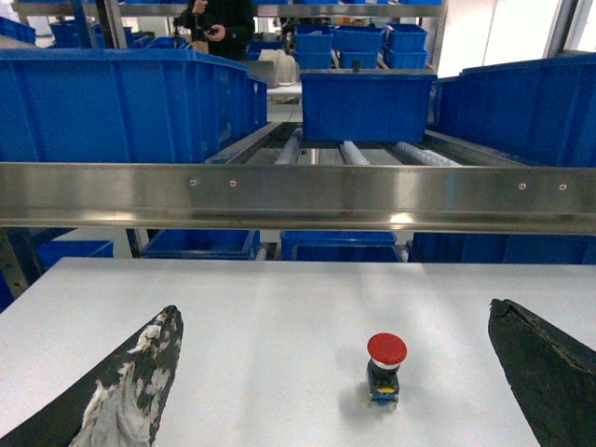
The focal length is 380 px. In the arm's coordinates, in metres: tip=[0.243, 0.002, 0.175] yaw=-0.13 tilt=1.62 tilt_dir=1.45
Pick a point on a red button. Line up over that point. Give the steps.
Red button: pixel (385, 364)
Going straight down, the gripper lands: below the image
Offset right in the image ≈ 0.068 m
Offset up in the image ≈ 0.178 m
Image right, in the arm's axes = (cos(yaw), sin(yaw)) = (cos(-0.13), sin(-0.13)) = (0.992, -0.130)
Image up, in the arm's axes = (-sin(yaw), cos(yaw)) = (0.130, 0.992)
Move = offset right * image right + offset up * image up = 0.068 * (0.992, -0.130) + 0.178 * (0.130, 0.992) = (0.091, 0.168) m
Target = tip + move = (0.243, 0.002) + (0.091, 0.168) = (0.334, 0.170) m
Length of the move = sqrt(0.091^2 + 0.168^2) = 0.191 m
Lined up to begin with (within 0.02 m)? 0.191 >= 0.02, so no
